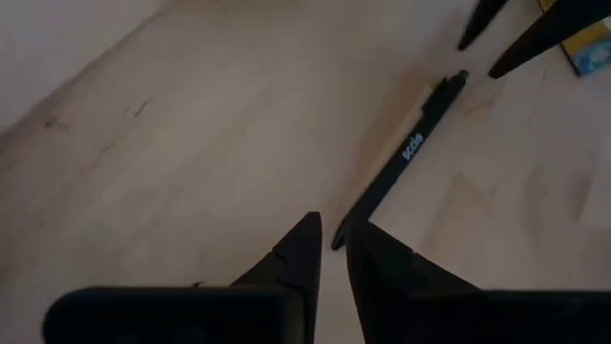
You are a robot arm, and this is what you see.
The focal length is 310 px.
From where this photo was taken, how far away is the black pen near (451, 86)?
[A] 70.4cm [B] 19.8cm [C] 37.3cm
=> B
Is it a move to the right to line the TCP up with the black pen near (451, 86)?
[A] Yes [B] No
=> A
